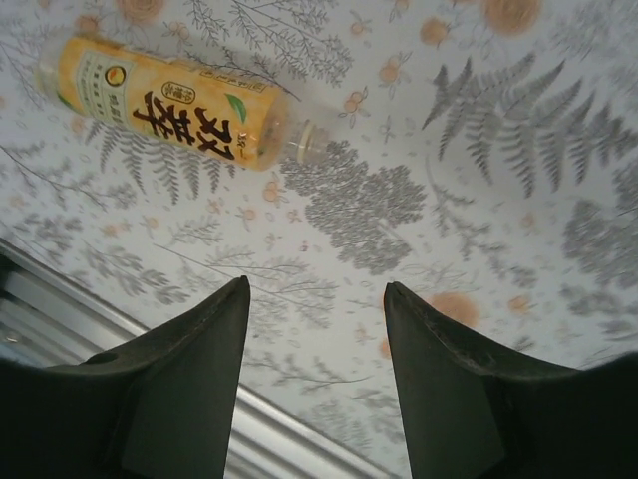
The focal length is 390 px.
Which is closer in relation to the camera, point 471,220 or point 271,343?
point 471,220

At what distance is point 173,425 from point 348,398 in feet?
0.949

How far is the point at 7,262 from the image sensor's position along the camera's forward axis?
1.211 feet

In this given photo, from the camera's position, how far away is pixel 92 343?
367 mm

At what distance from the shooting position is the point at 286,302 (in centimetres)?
33.6

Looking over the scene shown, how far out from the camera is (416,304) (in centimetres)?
11.6

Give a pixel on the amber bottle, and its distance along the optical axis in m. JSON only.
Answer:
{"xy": [163, 105], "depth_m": 0.266}

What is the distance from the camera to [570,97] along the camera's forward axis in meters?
0.287

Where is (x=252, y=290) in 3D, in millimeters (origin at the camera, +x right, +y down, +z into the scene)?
(-59, 46, 339)

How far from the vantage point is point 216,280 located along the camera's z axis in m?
0.342

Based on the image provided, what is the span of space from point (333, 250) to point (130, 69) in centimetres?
19.8

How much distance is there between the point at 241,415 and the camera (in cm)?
35.5

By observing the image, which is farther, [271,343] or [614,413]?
[271,343]

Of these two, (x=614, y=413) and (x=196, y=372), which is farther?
(x=196, y=372)

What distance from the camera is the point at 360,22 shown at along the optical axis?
0.300m

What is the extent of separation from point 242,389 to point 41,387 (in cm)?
33.3

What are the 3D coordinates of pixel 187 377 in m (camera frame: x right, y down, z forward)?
(-0.028, 0.029, 0.082)

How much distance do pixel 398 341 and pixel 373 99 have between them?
0.231 m
